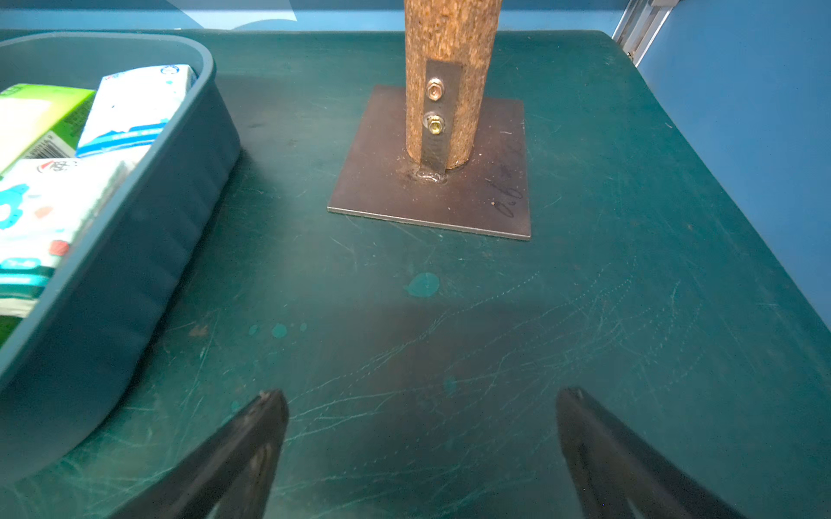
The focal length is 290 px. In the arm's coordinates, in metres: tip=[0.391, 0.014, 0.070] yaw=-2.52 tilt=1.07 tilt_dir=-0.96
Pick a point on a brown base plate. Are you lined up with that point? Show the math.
Brown base plate: at (480, 202)
Spot straight below the gripper: (413, 428)
Gap right in the image ~ 0.048 m
Gap up in the image ~ 0.137 m
Image right, in the arm's axes = (cos(yaw), sin(yaw)) = (cos(-2.52), sin(-2.52)) = (-0.813, -0.582)
Image up, in the arm's axes = (-sin(yaw), cos(yaw)) = (0.582, -0.813)
Move = gap right * image right + gap up * image up = 0.048 * (-0.813, -0.582) + 0.137 * (0.582, -0.813) = (0.041, -0.139) m
Goal = tip + move = (0.391, 0.014) + (0.041, -0.139) = (0.432, -0.125) m
Distance to move = sqrt(0.041**2 + (-0.139)**2) = 0.145 m
Lined up (within 0.02 m)? 0.145 >= 0.02, so no
